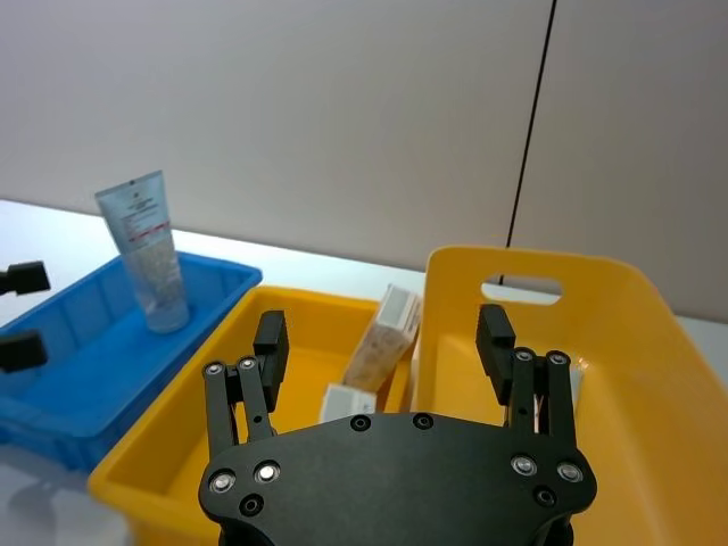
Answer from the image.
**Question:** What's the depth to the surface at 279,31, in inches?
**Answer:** 19.3 inches

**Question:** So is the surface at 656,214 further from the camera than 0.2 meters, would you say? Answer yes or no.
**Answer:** yes

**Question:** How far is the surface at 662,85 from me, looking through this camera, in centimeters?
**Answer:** 40.4 centimeters

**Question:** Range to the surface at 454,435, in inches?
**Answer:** 4.5 inches

